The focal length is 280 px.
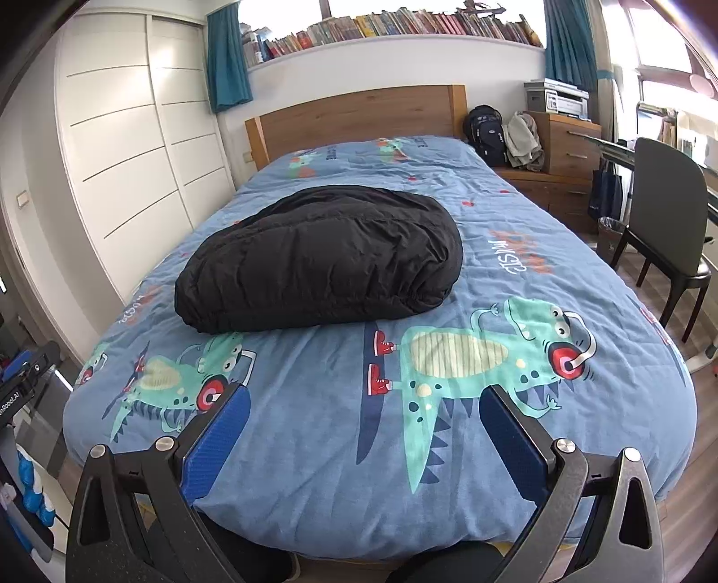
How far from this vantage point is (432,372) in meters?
0.352

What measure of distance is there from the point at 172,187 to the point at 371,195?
4.653 feet

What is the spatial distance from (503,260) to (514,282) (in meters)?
0.079

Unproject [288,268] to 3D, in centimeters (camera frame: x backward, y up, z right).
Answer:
(-42.0, 5.9, -11.8)

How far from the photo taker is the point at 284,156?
5.412 feet

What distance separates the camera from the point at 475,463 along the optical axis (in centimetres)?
25.4

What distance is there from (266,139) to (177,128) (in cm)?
68.4

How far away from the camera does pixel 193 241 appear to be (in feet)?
3.265

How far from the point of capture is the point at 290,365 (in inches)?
15.91

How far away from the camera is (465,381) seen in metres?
0.333

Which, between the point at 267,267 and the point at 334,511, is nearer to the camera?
the point at 334,511

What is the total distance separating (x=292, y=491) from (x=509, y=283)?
483mm

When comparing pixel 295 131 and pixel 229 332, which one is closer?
pixel 229 332

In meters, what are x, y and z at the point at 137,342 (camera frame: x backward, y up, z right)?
(-0.543, -0.094, -0.593)

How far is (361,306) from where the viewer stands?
0.419 metres

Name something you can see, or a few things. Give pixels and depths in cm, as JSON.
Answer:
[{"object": "dinosaur-print quilt", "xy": [313, 425], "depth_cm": 32.2}]

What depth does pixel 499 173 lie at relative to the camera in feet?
4.663

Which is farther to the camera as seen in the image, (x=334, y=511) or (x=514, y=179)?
(x=514, y=179)
